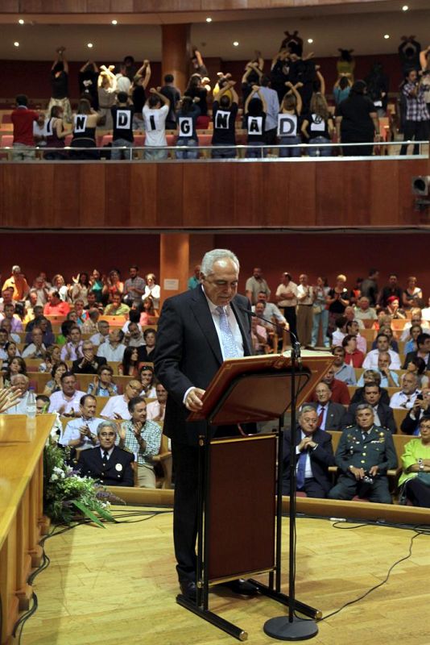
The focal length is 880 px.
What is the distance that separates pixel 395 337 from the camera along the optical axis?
371 inches

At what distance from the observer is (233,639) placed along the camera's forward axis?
9.71ft

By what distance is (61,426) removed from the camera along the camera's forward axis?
19.5 feet

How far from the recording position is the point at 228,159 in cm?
995

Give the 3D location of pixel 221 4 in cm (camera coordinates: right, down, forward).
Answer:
(9, -413, 1146)

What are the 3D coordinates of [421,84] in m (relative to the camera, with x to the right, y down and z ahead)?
(2.23, -2.57, 9.51)

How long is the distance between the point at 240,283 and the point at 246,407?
11.9 m

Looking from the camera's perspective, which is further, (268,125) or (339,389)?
(268,125)

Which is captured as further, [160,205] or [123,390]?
[160,205]

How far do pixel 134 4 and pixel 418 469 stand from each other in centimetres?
870

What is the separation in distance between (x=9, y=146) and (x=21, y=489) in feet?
31.0

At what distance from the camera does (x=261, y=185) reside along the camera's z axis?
32.5ft

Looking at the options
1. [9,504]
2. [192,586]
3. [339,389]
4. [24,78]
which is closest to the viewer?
[9,504]

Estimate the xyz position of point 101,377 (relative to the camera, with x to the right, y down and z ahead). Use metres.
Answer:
(-0.94, 0.46, 7.30)

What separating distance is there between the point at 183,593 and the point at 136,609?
0.20m

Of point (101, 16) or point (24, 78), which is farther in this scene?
point (24, 78)

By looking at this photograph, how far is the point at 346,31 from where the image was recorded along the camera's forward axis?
45.7ft

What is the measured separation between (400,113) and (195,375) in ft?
23.4

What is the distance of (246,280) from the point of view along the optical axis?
48.5ft

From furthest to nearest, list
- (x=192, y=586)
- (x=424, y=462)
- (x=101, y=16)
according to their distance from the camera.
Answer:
(x=101, y=16), (x=424, y=462), (x=192, y=586)

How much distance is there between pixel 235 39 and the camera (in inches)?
568

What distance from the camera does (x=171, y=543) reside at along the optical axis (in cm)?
400

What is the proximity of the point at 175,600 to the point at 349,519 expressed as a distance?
140 centimetres
